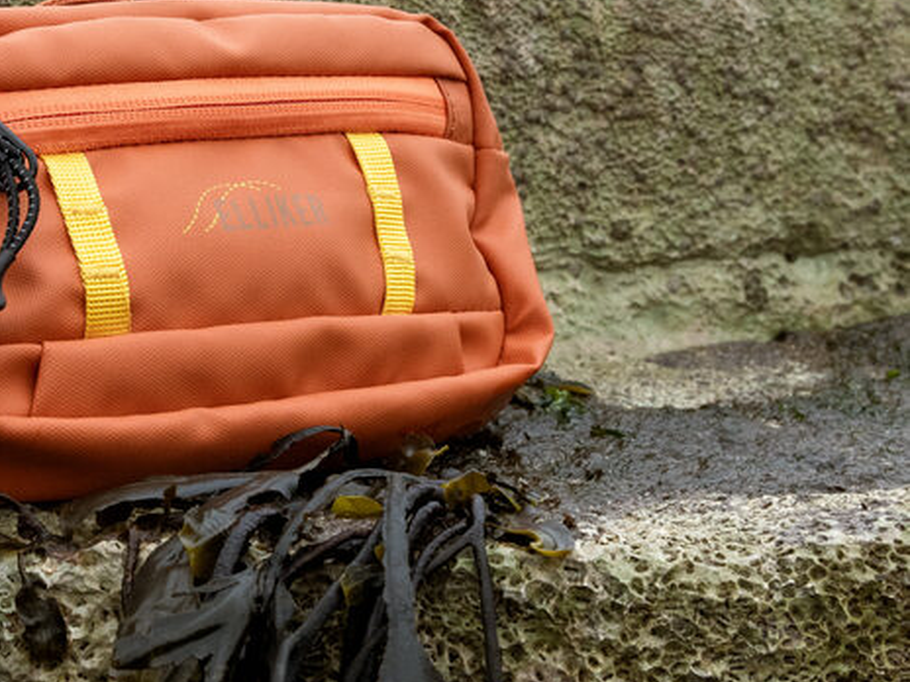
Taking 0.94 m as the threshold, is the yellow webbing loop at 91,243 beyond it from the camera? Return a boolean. False
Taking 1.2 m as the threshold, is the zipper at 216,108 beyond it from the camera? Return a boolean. False
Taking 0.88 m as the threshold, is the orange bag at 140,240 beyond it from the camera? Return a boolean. False
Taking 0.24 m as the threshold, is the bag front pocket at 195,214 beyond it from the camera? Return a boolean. True
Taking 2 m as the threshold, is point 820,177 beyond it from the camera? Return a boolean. False
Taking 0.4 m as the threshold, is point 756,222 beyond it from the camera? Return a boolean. True
